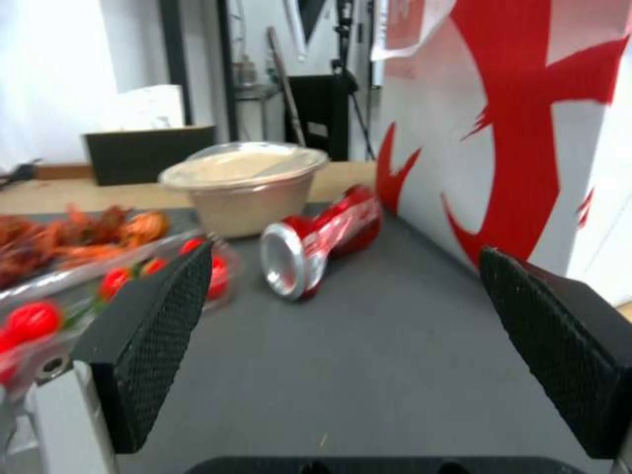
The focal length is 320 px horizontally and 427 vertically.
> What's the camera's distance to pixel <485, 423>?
Approximately 19.2 centimetres.
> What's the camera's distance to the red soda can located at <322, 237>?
Approximately 30.1 centimetres.
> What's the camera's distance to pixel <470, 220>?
Approximately 30.4 centimetres.
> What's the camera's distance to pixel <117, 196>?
Approximately 58.3 centimetres.
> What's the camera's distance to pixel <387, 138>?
Approximately 42.9 centimetres.
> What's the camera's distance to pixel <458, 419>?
Approximately 19.4 centimetres.
